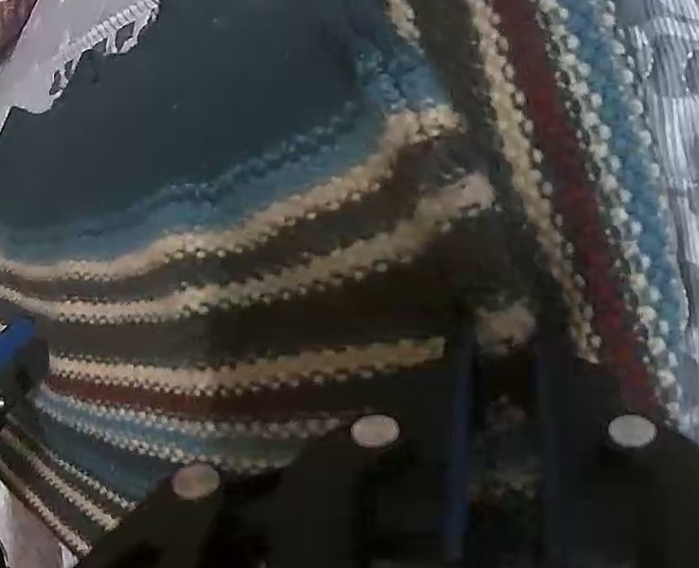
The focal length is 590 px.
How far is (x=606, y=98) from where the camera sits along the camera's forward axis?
0.100 metres

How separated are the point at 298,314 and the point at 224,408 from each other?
41 millimetres

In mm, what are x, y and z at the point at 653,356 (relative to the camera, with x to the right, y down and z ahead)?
(56, 15, 100)

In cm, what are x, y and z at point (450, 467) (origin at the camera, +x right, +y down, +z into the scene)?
(1.3, 2.6, 7.9)

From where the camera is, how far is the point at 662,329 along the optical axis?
100mm

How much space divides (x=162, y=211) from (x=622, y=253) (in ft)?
0.485

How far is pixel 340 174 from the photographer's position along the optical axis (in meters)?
0.144

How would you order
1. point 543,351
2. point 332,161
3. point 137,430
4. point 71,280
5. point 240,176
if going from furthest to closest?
point 71,280
point 137,430
point 240,176
point 332,161
point 543,351

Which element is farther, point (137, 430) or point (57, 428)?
point (57, 428)

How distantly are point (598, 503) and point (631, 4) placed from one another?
0.409ft

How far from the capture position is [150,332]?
0.195m

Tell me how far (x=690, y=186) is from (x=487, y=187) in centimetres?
4.9

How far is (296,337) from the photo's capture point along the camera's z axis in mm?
150

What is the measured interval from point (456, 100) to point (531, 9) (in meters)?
0.025

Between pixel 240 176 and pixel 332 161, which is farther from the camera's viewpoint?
pixel 240 176

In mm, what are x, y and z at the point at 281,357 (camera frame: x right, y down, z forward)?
(-18, 19, 153)

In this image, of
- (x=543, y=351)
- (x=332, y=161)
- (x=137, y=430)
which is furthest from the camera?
(x=137, y=430)

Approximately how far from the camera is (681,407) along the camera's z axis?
0.354ft

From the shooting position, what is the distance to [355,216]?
140mm

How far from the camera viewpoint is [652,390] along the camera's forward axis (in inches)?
3.95

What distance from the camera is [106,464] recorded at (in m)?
0.220

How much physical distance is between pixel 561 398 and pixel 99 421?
0.637 feet

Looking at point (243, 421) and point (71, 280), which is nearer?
point (243, 421)
